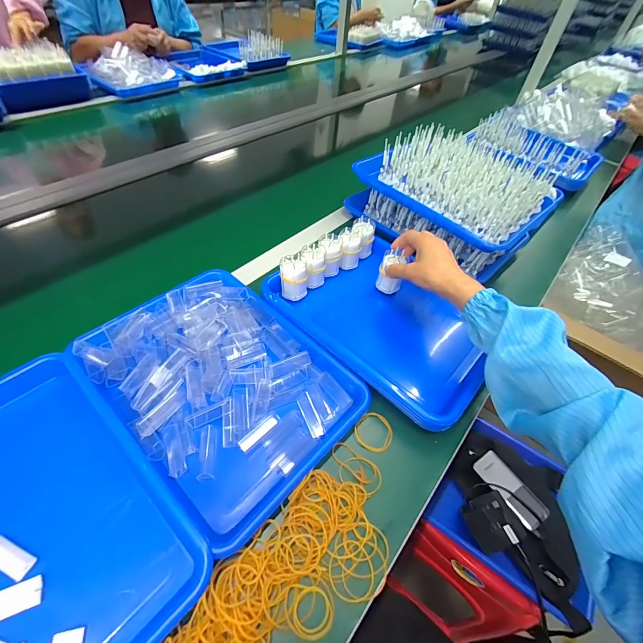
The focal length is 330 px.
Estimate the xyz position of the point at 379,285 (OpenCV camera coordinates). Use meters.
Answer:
(0.096, -0.059, 0.548)

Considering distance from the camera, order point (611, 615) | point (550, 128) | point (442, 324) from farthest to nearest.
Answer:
1. point (550, 128)
2. point (442, 324)
3. point (611, 615)

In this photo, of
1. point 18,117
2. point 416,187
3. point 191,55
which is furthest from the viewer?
point 191,55

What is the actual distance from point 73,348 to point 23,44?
3.691ft

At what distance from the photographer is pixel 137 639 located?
0.900 feet

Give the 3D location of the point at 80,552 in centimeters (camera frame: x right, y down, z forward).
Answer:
(-22.5, 21.5, 31.0)

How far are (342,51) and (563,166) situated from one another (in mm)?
1349

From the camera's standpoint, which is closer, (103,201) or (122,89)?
(122,89)

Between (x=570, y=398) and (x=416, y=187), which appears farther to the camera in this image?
(x=416, y=187)

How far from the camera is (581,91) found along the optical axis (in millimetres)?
1065

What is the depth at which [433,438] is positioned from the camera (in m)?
0.416

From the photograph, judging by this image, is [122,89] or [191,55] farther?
[191,55]

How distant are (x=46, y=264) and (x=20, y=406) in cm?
145.6

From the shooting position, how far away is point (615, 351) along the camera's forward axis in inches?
33.47

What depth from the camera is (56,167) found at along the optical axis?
1606 millimetres

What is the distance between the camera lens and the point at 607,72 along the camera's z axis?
5.376 ft

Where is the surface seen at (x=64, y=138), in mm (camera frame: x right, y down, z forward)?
(-825, -587, 1065)

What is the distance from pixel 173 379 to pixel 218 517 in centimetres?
16.8

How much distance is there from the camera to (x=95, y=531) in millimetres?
322

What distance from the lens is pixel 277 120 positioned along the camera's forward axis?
1.526 meters

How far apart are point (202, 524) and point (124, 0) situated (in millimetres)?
1768

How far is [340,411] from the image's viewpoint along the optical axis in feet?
1.363

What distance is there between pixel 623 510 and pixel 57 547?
472mm
